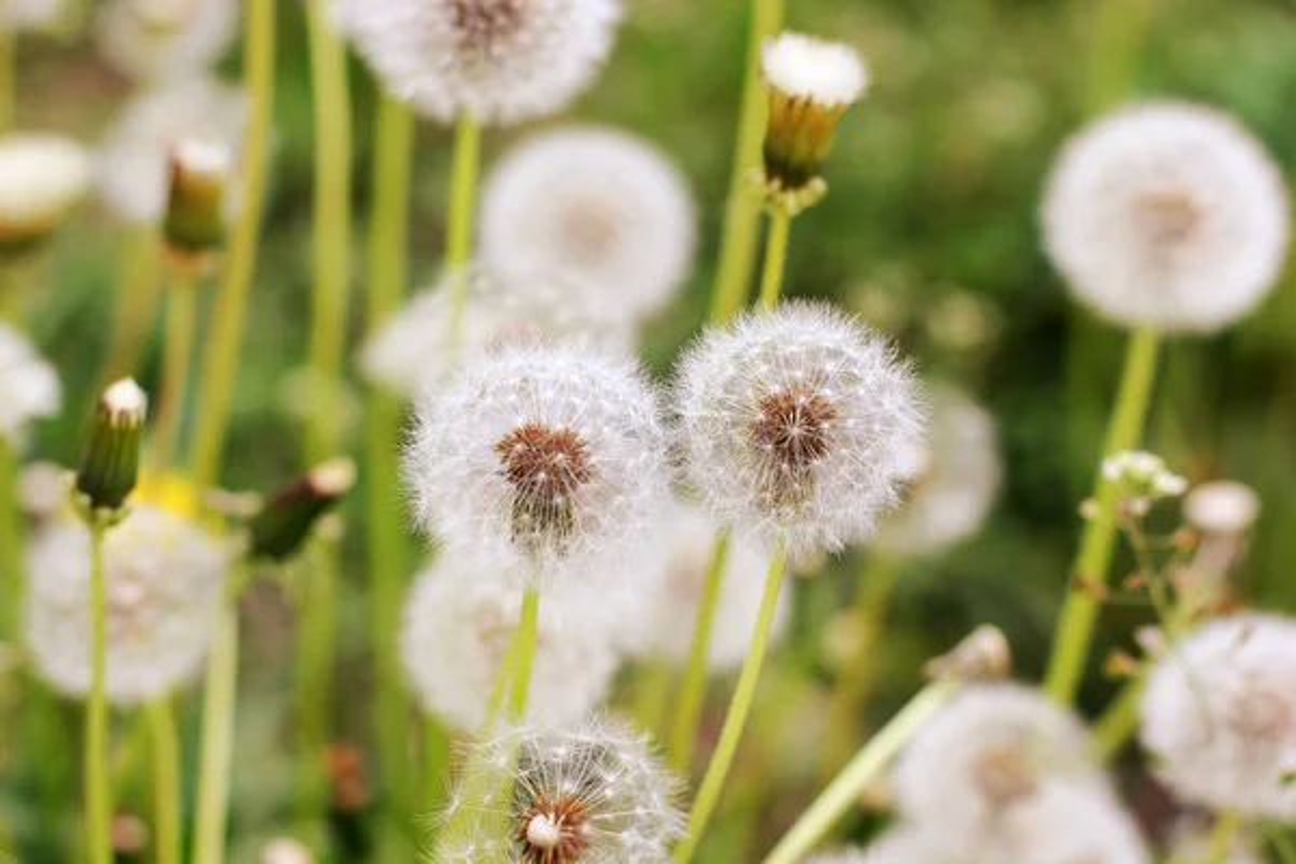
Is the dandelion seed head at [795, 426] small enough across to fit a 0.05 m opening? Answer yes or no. yes
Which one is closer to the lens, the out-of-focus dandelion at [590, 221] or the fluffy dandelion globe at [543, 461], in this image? fluffy dandelion globe
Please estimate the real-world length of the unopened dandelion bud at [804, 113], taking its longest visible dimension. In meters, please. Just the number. 0.027
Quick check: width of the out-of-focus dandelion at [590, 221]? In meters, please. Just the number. 0.040
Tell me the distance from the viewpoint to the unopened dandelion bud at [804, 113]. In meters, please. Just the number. 0.376
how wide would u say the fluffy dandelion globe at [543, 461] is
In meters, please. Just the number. 0.038
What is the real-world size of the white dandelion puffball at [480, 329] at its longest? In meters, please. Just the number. 0.050
